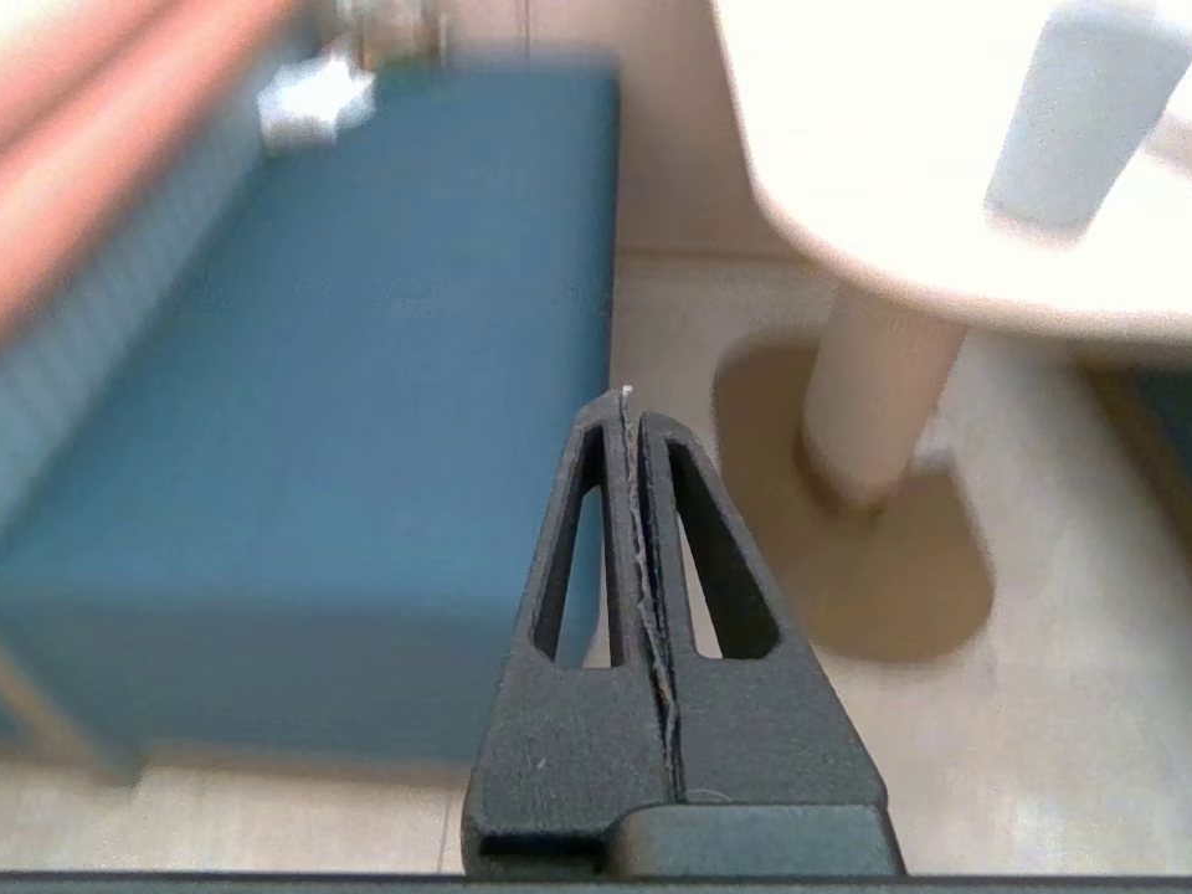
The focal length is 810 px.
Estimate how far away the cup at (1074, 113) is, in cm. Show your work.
True span ≈ 7.3 cm
Edges: (1023, 84), (1136, 148)
Span in pixels = √((1136 − 1023)² + (148 − 84)²) = 130 px
Depth = focal length × true span ÷ span in pixels = 810 × 7.3 ÷ 130 = 45.5 cm
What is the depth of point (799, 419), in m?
1.405
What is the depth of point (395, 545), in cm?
68.1
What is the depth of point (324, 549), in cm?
67.9
